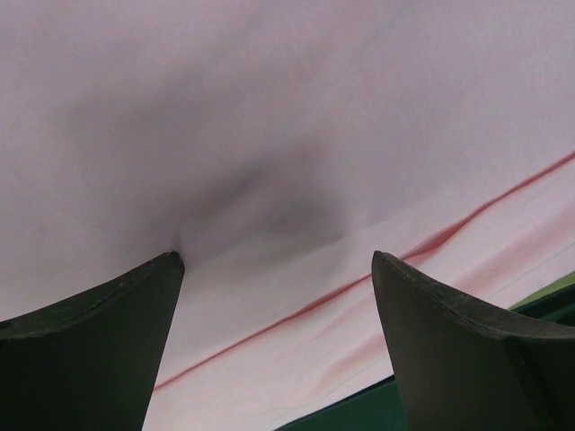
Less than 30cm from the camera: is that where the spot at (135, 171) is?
yes
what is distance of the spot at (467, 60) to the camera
13.2cm
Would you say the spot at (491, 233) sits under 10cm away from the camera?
no
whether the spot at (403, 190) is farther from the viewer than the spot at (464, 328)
yes
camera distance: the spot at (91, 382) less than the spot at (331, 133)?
yes
